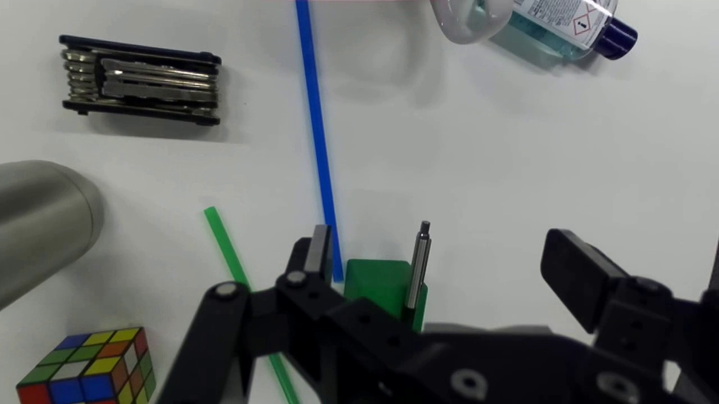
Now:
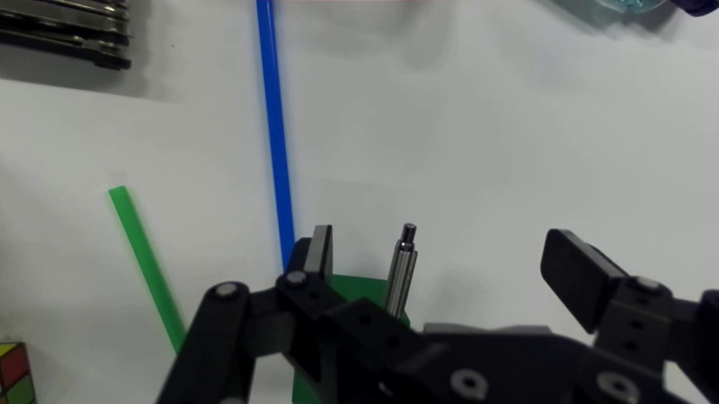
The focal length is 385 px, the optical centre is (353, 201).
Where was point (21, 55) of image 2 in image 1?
[137, 118]
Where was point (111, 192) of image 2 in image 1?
[205, 211]
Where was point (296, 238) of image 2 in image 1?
[339, 235]
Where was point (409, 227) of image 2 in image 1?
[425, 223]
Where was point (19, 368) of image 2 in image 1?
[142, 347]
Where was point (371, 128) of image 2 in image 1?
[388, 151]
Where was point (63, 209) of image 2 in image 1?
[170, 227]
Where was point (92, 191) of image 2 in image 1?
[190, 212]
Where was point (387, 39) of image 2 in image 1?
[397, 88]
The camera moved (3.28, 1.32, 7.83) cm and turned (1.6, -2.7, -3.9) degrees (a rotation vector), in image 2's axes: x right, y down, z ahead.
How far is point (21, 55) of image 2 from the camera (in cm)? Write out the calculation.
Match in image 1: (137, 118)
Lens distortion: small
Without the rotation = (137, 118) rotated by (-1.6, 2.7, 3.9) degrees = (167, 118)
Disparity in x = 167 − 21 = 146 px
Pixels from centre = 167 − 353 = -186 px
Depth = (focal length × move right − pixels from centre × move ahead) ÷ disparity = (385 × 3.28 − (-186) × 7.83) ÷ 146 = (1262.8 − (-1456.38)) ÷ 146 = 2719.18 ÷ 146 = 18.6 cm
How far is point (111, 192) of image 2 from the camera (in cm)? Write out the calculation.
Match in image 1: (205, 211)
Lens distortion: small
Without the rotation = (205, 211) rotated by (-1.6, 2.7, 3.9) degrees = (225, 212)
Disparity in x = 225 − 111 = 114 px
Pixels from centre = 225 − 353 = -128 px
Depth = (focal length × move right − pixels from centre × move ahead) ÷ disparity = (385 × 3.28 − (-128) × 7.83) ÷ 114 = (1262.8 − (-1002.24)) ÷ 114 = 2265.04 ÷ 114 = 19.9 cm
